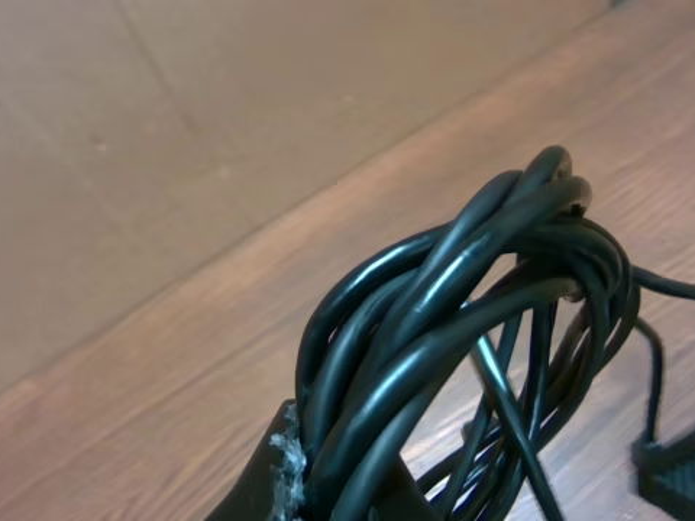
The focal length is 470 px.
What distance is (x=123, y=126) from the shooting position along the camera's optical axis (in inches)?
20.17

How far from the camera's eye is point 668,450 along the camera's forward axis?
207mm

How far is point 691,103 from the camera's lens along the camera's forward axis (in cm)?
59.6

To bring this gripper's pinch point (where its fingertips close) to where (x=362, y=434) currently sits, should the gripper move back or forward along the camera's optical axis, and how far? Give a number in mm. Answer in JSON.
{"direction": "back", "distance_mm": 25}

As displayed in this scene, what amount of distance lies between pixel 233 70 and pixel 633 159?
0.484 metres

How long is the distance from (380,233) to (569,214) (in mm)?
517

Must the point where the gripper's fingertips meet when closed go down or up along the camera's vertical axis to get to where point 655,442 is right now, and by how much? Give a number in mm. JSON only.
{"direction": "down", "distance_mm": 116}

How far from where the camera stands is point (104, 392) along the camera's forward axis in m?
0.581

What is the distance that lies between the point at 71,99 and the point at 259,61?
8.04 inches

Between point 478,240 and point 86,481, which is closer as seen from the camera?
point 478,240

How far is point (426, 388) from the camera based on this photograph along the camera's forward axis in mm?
74

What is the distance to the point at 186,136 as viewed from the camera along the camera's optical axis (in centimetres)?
55.2

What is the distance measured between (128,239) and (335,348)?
58.3 cm

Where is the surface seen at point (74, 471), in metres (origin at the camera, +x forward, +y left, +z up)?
(0.524, 0.311, -0.240)

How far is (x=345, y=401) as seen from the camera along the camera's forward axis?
0.265 feet

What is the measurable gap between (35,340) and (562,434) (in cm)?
63.8

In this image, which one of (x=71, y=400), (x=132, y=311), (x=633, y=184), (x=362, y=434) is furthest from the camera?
(x=132, y=311)

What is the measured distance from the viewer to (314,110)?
0.614 metres

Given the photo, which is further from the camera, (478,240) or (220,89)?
(220,89)

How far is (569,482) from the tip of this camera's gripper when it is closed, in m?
0.379

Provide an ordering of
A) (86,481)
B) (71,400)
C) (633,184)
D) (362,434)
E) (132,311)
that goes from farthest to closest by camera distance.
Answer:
1. (132,311)
2. (71,400)
3. (633,184)
4. (86,481)
5. (362,434)

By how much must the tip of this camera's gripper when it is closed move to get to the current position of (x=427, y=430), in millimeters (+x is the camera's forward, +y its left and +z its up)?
(350, -78, -127)

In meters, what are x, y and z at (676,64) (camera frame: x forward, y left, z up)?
(0.643, -0.448, 0.267)

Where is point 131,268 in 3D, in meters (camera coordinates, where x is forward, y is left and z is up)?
(0.620, 0.289, -0.011)

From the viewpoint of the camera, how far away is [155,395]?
1.824 feet

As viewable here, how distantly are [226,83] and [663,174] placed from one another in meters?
0.514

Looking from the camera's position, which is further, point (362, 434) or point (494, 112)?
point (494, 112)
